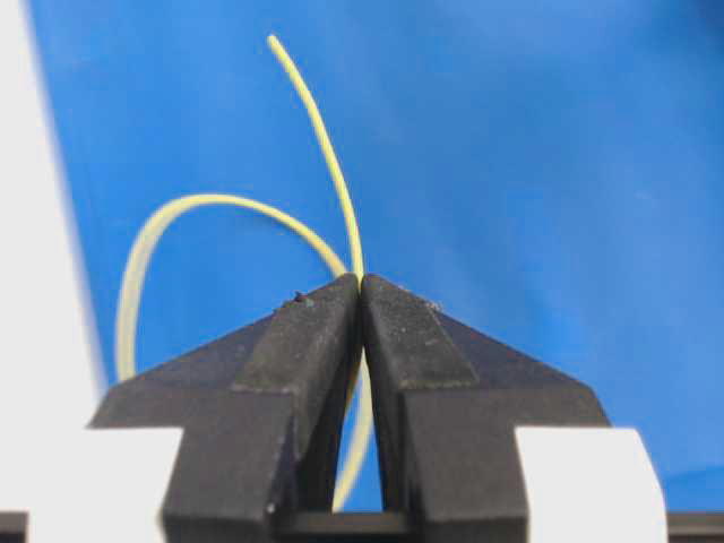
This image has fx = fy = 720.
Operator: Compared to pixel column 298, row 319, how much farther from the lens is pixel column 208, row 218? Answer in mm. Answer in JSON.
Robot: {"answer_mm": 160}
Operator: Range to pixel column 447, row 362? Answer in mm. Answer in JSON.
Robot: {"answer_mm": 92}
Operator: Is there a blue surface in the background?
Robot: Yes, much of the background is blue.
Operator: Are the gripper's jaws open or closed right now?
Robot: Closed, or very nearly
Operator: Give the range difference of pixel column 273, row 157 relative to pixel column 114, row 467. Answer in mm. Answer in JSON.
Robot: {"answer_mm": 211}
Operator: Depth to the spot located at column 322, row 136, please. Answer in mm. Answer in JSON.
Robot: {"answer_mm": 280}
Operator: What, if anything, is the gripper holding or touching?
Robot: A thin yellow strand, like a cord or wire
